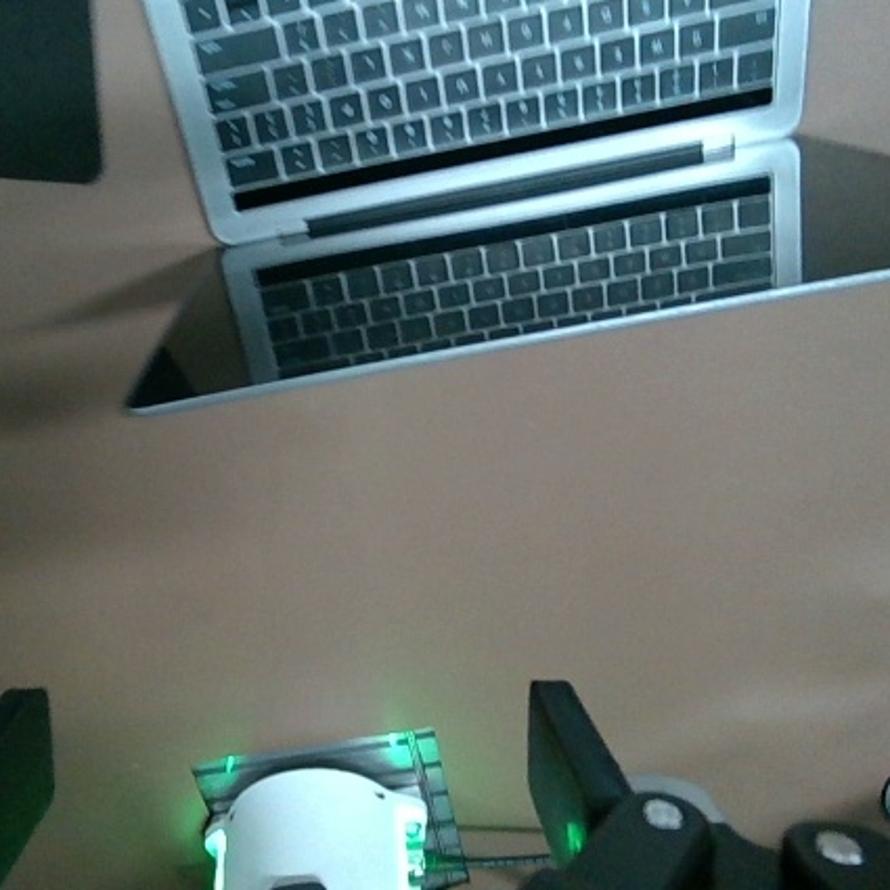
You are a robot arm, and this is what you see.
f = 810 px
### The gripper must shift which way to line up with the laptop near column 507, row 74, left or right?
right

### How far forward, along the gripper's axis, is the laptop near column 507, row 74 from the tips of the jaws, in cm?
24.2

